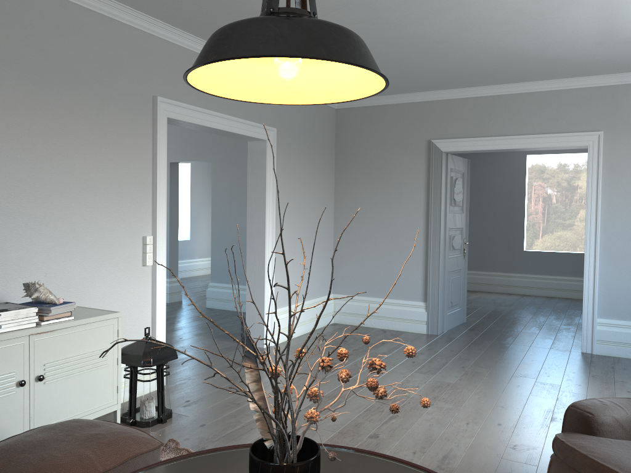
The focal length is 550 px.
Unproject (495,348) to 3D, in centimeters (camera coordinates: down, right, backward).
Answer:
(118, 184, -560)

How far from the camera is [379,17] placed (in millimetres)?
3851

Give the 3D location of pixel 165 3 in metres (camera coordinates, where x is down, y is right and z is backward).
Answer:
(-1.53, -1.00, -3.65)

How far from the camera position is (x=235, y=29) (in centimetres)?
118

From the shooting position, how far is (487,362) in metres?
5.05

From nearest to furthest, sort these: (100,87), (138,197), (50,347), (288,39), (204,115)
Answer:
(288,39), (50,347), (100,87), (138,197), (204,115)

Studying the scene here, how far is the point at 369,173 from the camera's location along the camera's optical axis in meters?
6.55

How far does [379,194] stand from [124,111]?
135 inches

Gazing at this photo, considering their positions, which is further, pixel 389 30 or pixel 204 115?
pixel 204 115

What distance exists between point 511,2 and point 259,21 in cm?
295

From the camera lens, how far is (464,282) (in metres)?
6.92

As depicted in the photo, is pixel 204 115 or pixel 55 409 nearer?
pixel 55 409

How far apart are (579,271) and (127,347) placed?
314 inches

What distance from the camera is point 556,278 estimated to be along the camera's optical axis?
30.5ft

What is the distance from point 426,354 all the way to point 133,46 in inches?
147

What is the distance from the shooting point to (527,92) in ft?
18.7

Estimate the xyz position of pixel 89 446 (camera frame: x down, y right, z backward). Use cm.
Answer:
(82, -87, -211)

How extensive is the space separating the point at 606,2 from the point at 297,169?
330cm

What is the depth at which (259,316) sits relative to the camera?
5482 mm

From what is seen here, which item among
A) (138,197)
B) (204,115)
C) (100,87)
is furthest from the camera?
(204,115)

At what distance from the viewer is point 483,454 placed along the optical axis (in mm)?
3096

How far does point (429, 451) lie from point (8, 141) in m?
2.97

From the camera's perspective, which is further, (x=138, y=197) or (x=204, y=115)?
(x=204, y=115)
